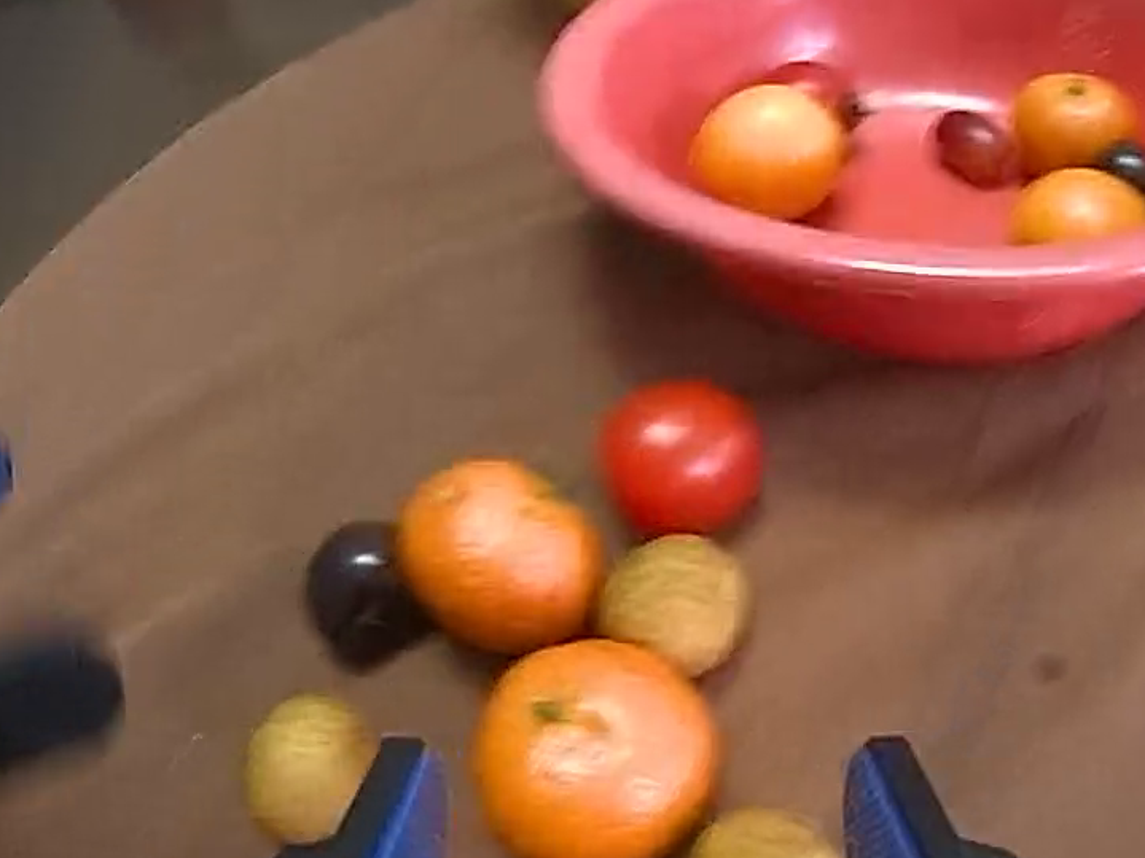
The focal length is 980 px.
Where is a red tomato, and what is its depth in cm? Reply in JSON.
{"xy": [676, 446], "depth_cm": 18.7}
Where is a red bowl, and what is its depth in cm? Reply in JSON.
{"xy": [932, 7], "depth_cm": 27.1}
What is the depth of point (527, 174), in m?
0.301
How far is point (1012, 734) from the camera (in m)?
0.164
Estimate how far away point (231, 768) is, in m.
0.188
